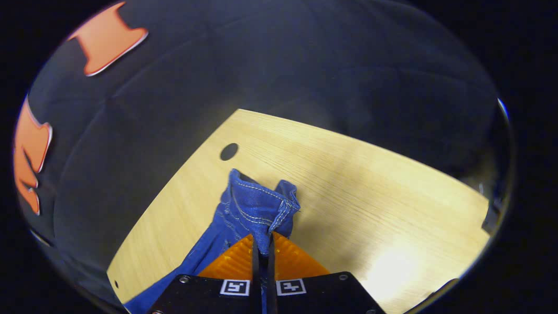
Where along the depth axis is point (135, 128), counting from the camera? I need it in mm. 301 mm
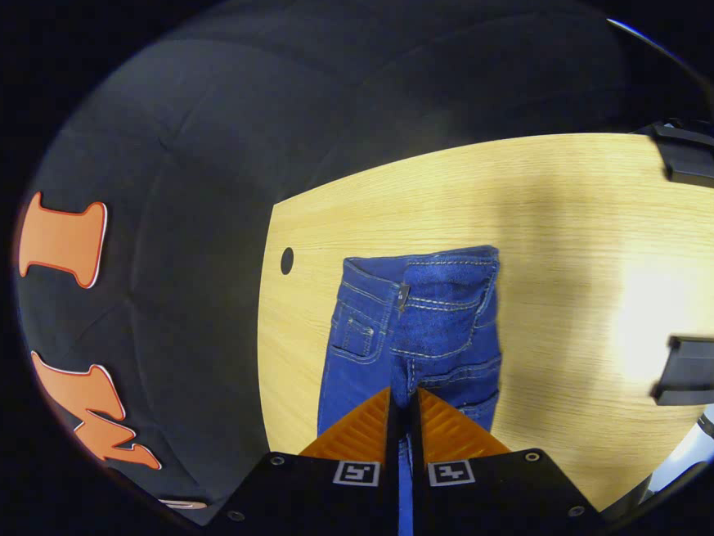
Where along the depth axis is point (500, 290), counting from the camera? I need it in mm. 204 mm
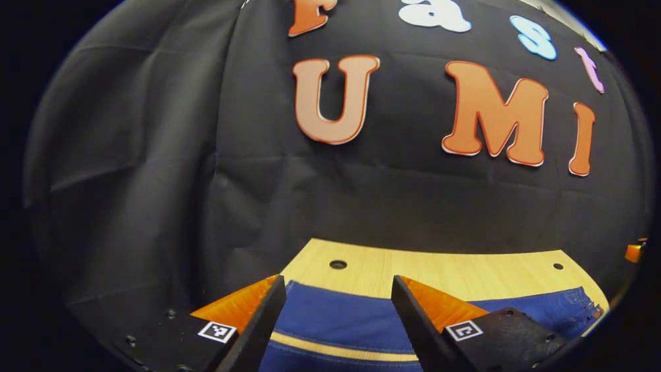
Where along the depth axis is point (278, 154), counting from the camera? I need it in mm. 676 mm
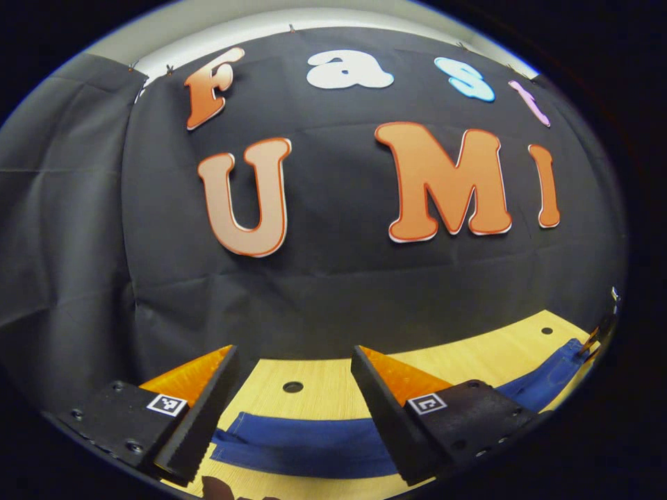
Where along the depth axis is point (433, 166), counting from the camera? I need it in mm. 449 mm
